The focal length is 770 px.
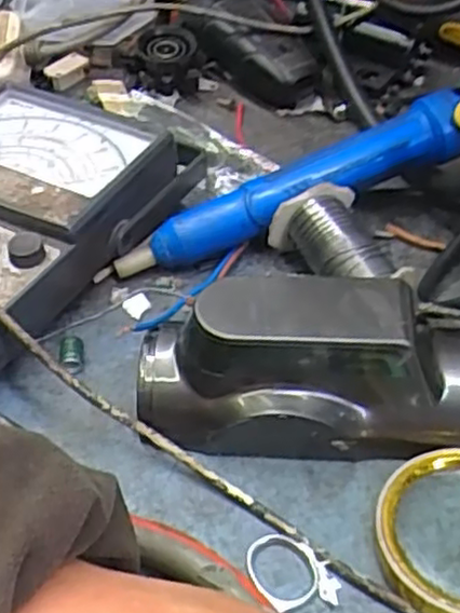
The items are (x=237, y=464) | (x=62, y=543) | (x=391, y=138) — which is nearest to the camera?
(x=62, y=543)

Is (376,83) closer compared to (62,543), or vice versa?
(62,543)

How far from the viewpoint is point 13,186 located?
36.0cm

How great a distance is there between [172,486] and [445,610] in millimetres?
110

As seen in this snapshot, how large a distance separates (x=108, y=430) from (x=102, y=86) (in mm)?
260

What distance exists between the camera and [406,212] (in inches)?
16.06

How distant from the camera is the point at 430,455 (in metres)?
0.296

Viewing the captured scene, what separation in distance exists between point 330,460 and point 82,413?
4.19 inches

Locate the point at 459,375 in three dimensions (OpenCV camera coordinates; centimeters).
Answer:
(8.8, 2.6, 29.9)

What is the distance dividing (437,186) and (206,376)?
166 mm

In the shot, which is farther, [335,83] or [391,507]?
[335,83]

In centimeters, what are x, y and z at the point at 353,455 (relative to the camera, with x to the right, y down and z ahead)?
(4.9, 5.9, 30.6)

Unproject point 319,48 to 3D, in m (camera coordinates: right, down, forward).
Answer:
(0.055, -0.159, 0.486)

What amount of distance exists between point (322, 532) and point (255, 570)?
29 millimetres

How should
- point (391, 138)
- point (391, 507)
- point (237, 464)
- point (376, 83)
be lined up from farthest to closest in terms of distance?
point (376, 83)
point (391, 138)
point (237, 464)
point (391, 507)

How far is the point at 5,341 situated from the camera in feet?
1.071

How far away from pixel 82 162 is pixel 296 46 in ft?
0.522

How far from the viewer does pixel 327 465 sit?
30.5 cm

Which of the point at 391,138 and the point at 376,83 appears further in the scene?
the point at 376,83

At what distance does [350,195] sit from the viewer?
374 millimetres

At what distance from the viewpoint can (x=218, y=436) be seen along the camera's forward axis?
30.6 cm

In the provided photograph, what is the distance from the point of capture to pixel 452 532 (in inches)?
10.98

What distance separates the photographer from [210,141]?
43.4cm
